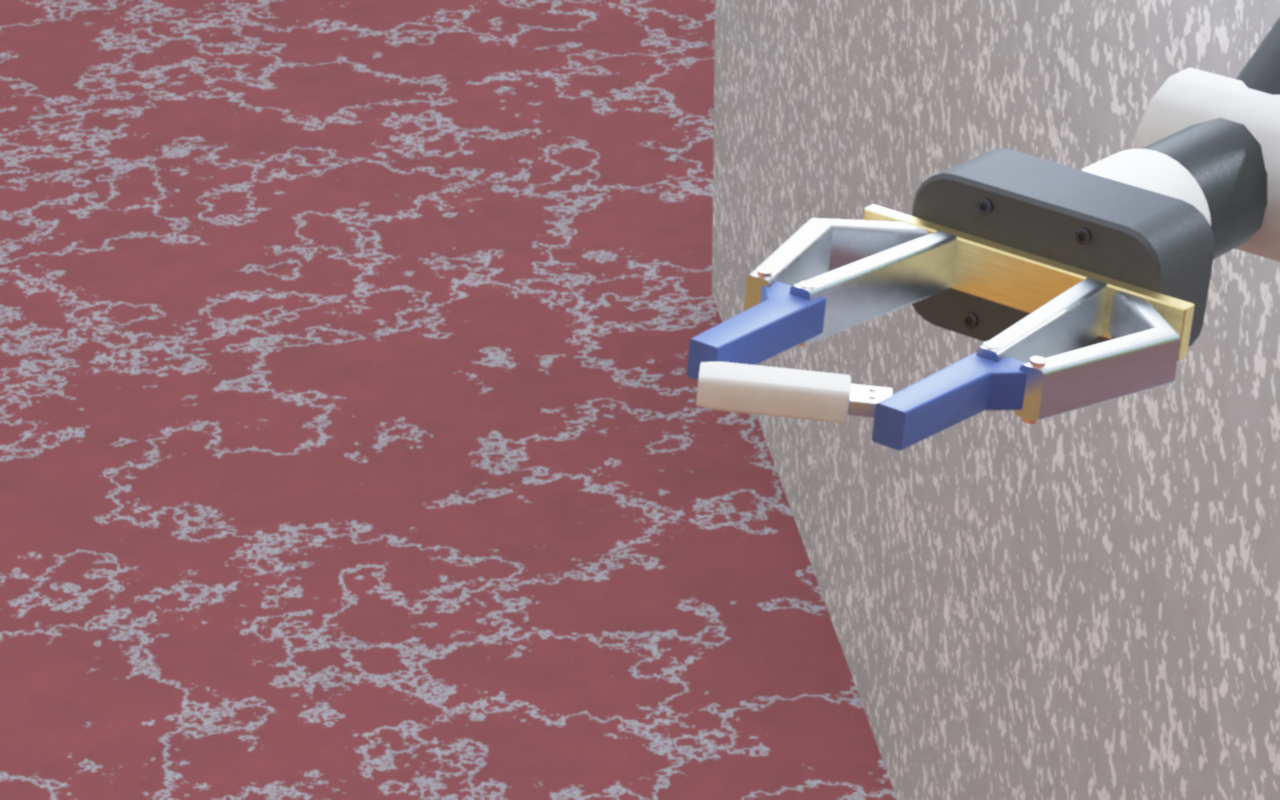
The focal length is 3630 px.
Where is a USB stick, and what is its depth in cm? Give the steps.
Position in the image: (785, 392)
Edge pixels: (698, 383), (877, 402)
Size in pixels = sqrt((877 - 698)^2 + (402 - 383)^2) = 180 px
True size ≈ 4.9 cm
Depth = focal length * true size / size in pixels = 3630 * 4.9 / 180 = 98.8 cm
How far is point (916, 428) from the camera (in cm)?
98.5
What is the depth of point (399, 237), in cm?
341.0
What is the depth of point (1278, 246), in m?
1.185
